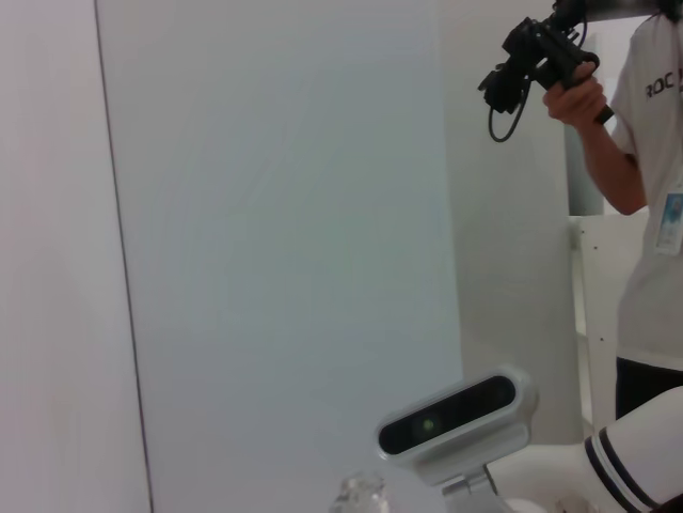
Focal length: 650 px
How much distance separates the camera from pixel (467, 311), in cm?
179.4 cm
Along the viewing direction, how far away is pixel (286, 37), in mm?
749 mm
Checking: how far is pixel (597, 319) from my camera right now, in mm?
1718 mm
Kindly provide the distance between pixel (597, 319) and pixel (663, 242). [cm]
80.1 cm
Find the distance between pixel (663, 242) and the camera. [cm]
96.6 cm
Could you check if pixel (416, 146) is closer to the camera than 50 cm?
no
